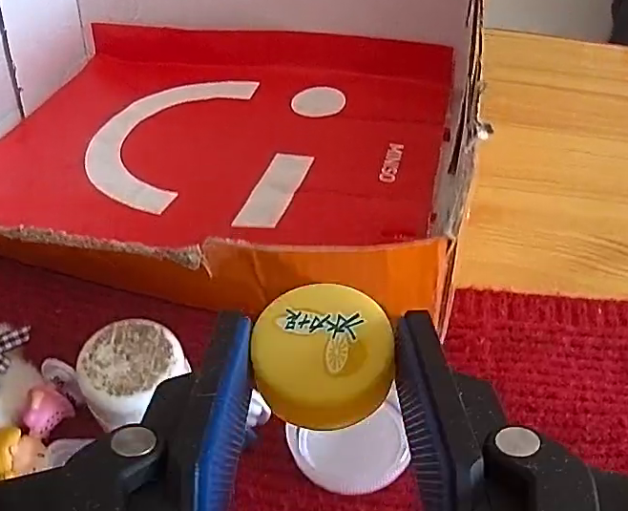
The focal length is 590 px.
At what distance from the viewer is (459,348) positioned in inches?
8.30

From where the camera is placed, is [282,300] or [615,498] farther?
[282,300]

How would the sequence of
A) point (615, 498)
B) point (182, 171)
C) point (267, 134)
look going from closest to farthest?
point (615, 498)
point (182, 171)
point (267, 134)

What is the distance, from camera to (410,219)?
0.26m

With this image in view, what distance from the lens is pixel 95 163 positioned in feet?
0.98

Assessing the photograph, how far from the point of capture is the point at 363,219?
0.850 ft

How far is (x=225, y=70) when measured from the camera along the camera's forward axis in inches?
14.62

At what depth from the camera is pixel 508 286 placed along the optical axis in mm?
240

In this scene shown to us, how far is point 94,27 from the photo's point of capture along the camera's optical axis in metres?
0.38

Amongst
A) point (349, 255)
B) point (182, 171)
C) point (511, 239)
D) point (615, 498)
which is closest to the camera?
point (615, 498)

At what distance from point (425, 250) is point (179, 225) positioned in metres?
0.13

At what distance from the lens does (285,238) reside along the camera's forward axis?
250 mm

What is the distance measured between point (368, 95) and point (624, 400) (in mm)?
230

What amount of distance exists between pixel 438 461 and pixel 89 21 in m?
0.40

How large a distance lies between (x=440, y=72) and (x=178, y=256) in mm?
231

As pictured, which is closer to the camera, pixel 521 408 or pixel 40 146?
pixel 521 408

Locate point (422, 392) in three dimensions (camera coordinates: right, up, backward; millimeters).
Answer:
(17, -22, -92)

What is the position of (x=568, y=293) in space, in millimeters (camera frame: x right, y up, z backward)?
(107, -18, -234)

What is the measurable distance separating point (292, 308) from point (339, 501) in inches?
3.20

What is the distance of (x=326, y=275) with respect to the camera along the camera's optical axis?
179 millimetres

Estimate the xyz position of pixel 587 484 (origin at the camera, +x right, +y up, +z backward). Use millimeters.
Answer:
(35, -31, -66)

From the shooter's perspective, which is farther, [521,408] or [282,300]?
[521,408]

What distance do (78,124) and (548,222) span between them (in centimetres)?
27.0
